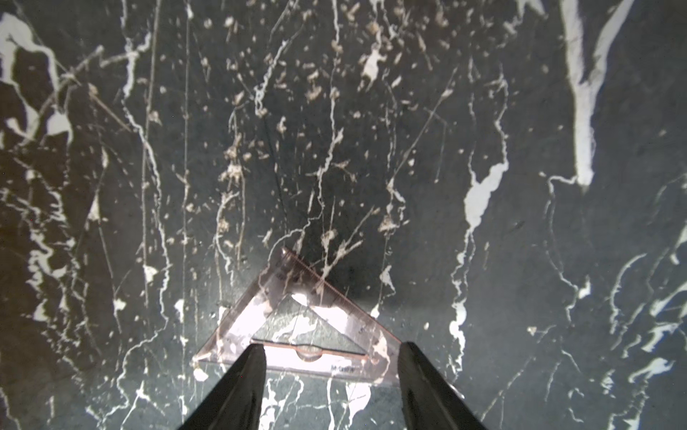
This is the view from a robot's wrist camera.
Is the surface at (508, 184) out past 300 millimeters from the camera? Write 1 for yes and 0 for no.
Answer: 0
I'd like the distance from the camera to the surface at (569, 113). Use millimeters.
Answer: 101 millimeters
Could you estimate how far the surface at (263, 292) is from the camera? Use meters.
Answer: 0.112 meters
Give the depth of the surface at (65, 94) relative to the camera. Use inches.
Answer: 3.7 inches
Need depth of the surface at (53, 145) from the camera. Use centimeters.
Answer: 9.7 centimeters
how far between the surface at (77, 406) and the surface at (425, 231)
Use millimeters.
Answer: 191 millimeters
